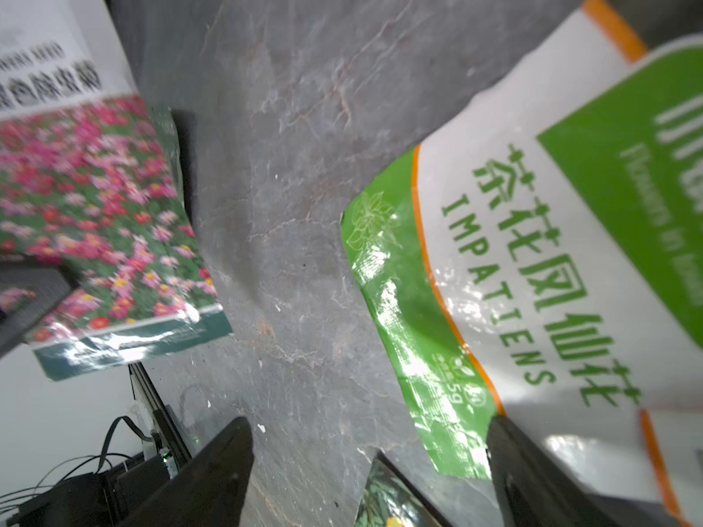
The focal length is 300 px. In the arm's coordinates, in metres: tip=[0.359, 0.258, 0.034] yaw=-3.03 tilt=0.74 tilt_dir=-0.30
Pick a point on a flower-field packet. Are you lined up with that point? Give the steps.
Flower-field packet: at (69, 191)
Going straight down, the gripper lands at: (411, 396)
Error right in the picture: about -0.157 m
Error up in the picture: about 0.072 m
Picture right, in the arm's axes = (cos(yaw), sin(yaw)) = (cos(-3.03), sin(-3.03)) = (-0.994, -0.111)
Picture up, in the arm's axes = (-sin(yaw), cos(yaw)) = (0.111, -0.994)
Move = error right * picture right + error up * picture up = -0.157 * (-0.994, -0.111) + 0.072 * (0.111, -0.994) = (0.164, -0.054) m
Target = tip + move = (0.359, 0.258) + (0.164, -0.054) = (0.523, 0.204) m
Length of the move = sqrt(0.164^2 + (-0.054)^2) = 0.173 m
Lined up (within 0.02 m)? 0.173 >= 0.02, so no
